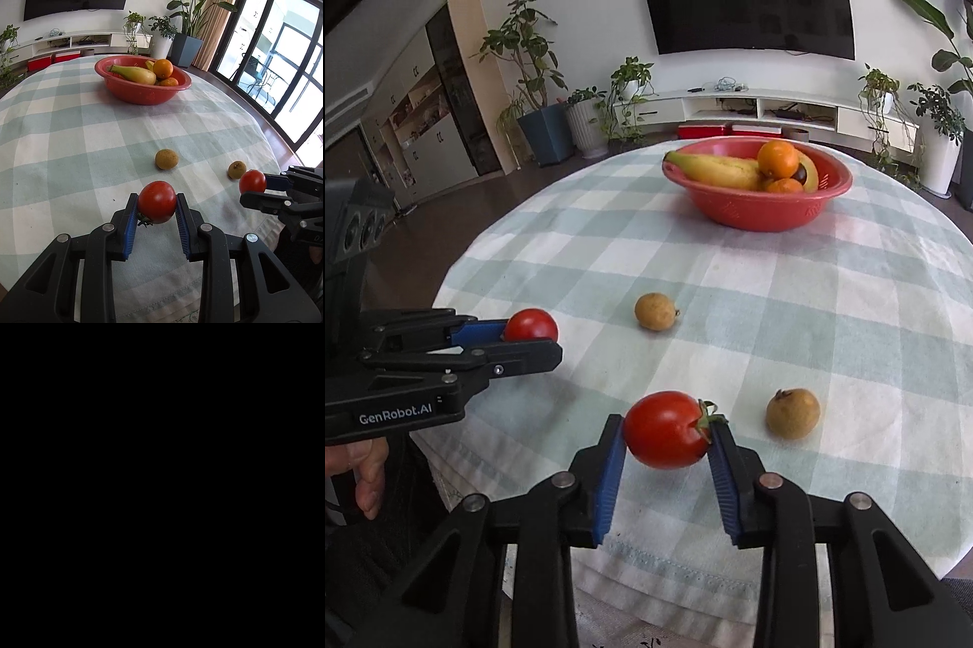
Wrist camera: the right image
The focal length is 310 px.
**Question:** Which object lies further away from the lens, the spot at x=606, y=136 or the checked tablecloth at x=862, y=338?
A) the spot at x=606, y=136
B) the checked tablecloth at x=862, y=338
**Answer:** A

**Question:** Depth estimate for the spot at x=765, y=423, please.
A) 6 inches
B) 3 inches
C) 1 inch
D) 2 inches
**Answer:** A

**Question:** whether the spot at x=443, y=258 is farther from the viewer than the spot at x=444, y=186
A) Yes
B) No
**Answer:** B

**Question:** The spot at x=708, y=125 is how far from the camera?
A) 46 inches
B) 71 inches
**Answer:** B

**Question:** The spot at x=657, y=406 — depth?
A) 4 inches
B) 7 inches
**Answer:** A

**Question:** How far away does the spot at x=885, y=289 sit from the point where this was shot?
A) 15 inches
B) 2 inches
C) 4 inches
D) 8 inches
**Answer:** D

